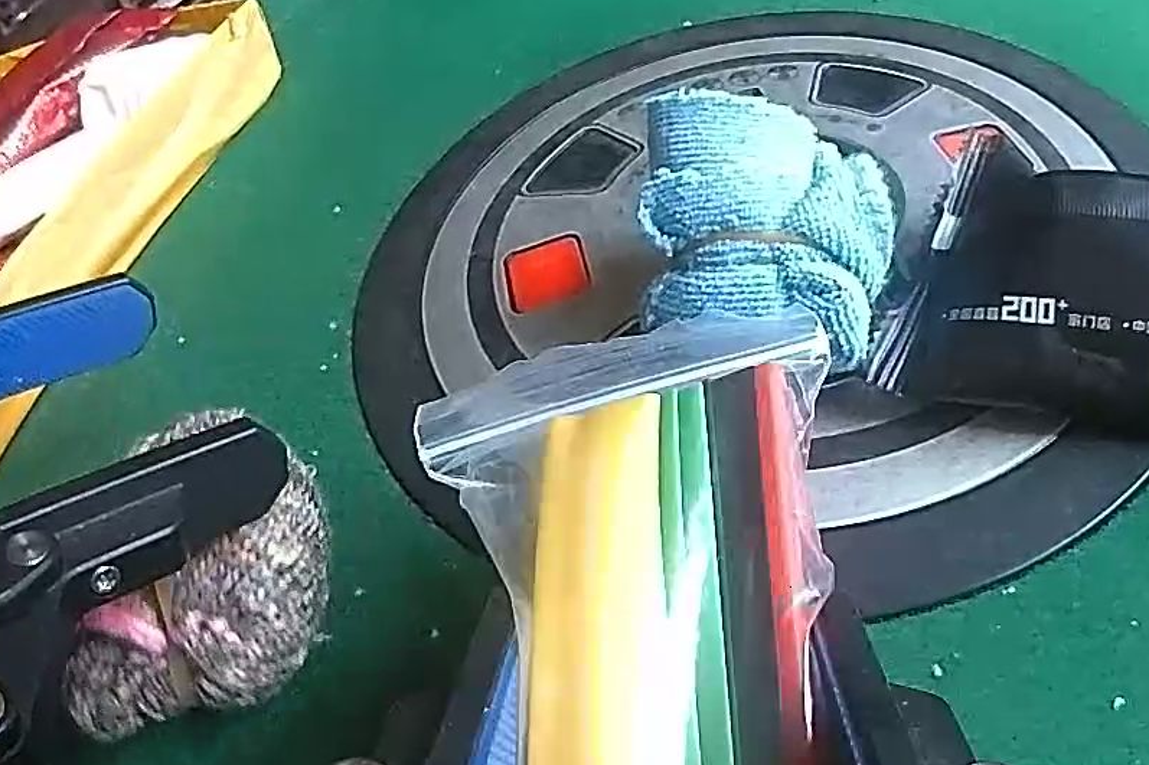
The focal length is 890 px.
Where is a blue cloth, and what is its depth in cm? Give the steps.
Location: (730, 164)
Edges: (640, 198), (892, 254)
Size in pixels = sqrt((892 - 640)^2 + (254 - 198)^2) = 258 px
Physical size ≈ 5.2 cm
Depth = focal length * physical size / size in pixels = 890 * 5.2 / 258 = 17.9 cm
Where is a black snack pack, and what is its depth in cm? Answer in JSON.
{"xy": [1106, 301], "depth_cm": 14.7}
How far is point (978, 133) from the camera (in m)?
0.232
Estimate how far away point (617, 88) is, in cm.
28.3
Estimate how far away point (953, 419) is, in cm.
17.2
